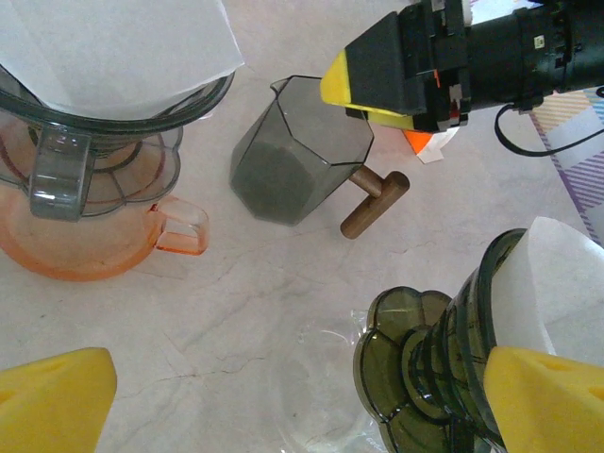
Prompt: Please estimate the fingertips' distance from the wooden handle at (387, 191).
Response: Measured from the fingertips, the wooden handle at (387, 191) is 0.217 m away.

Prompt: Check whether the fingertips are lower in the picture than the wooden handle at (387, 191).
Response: Yes.

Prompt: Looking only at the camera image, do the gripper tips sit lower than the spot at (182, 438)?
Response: No.

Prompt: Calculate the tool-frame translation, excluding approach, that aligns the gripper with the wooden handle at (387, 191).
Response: In the gripper frame, pointing the fingers straight at the wooden handle at (387, 191) calls for a shift of 0.070 m right and 0.028 m down.

